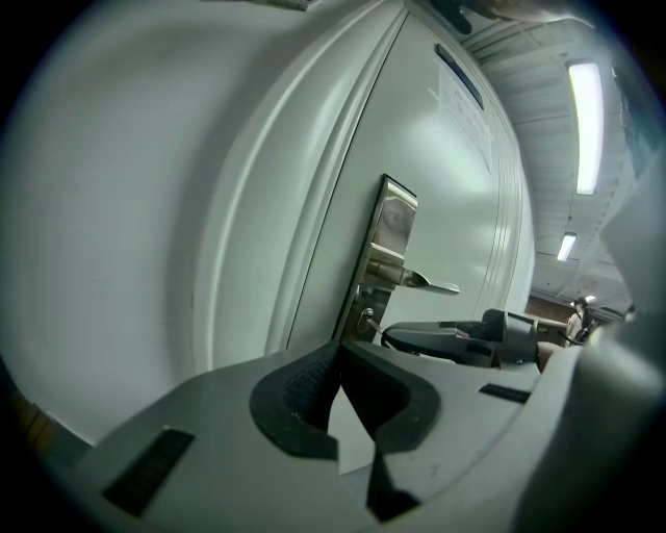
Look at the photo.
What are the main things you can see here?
A door with a handle, a wall, ceiling lights and gripper parts

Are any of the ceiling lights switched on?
Yes, they are lit

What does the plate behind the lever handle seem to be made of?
Shiny metal

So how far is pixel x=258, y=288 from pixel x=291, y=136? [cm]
~15.7 cm

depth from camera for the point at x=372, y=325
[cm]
~21.9 cm

